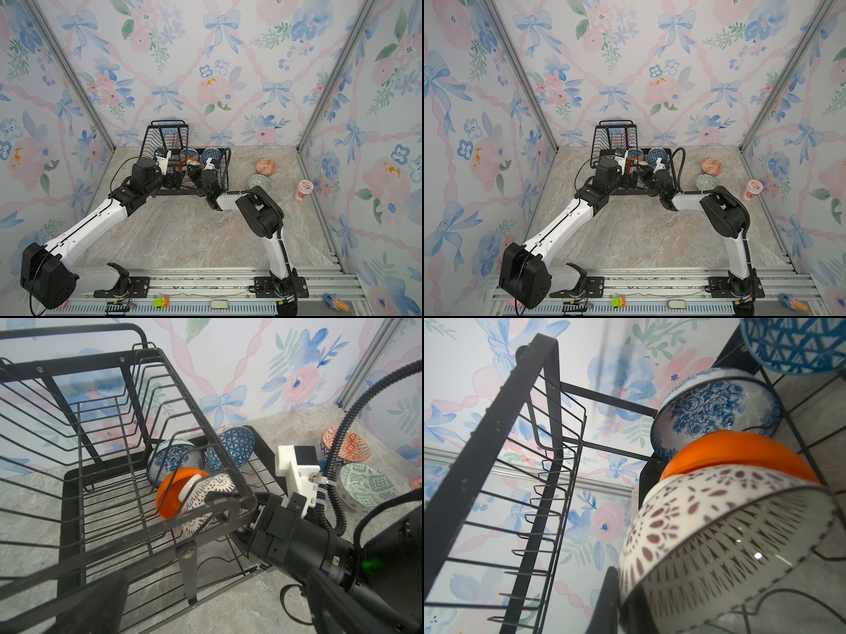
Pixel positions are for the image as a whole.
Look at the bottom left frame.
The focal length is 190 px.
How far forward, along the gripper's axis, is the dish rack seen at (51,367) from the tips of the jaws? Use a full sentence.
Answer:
Moving straight along its axis, the tool tip reaches the level of the dish rack seen at (51,367) after 20.1 cm.
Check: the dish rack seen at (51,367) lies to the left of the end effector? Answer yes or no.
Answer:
yes
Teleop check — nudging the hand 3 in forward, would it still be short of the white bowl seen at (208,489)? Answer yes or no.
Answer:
yes
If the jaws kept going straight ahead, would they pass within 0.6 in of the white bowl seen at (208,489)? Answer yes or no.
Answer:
no
